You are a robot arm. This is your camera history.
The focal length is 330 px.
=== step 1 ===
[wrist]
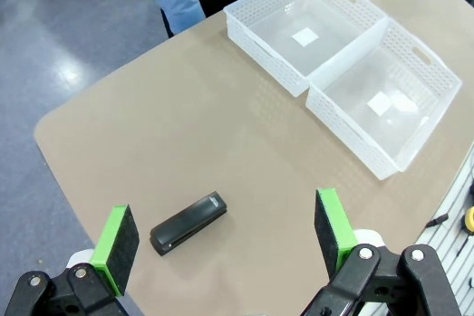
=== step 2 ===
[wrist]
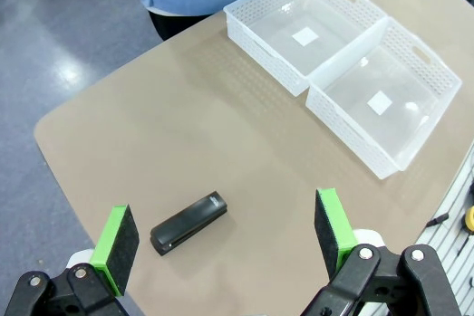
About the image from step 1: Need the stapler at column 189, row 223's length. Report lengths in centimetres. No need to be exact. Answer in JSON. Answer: {"answer_cm": 12}
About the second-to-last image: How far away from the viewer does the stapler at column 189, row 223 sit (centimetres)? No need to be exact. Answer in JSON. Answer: {"answer_cm": 43}
